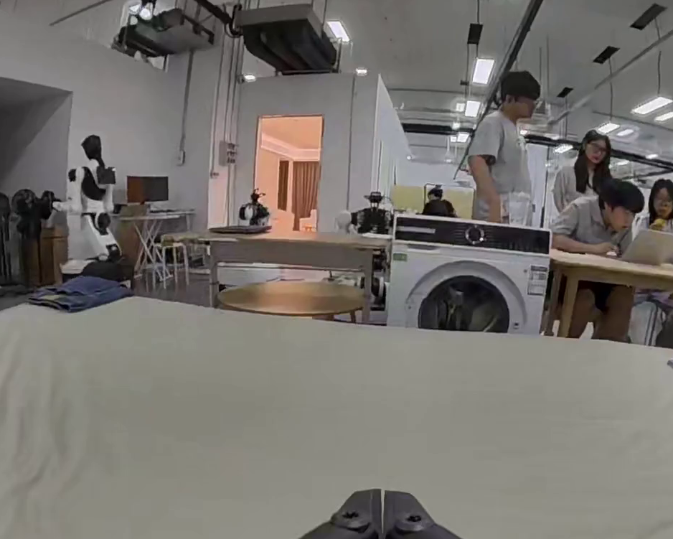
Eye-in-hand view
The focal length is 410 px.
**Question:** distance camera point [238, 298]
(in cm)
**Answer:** The camera is 188 cm from point [238, 298].

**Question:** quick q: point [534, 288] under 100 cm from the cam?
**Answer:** no

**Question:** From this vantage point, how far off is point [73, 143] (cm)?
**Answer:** Close to 432 cm.

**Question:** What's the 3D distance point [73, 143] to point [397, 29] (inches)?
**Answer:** ~267 in

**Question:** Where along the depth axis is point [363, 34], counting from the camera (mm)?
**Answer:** The camera is 8082 mm from point [363, 34].

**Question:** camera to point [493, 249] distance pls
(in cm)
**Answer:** Point [493, 249] sits about 137 cm away.

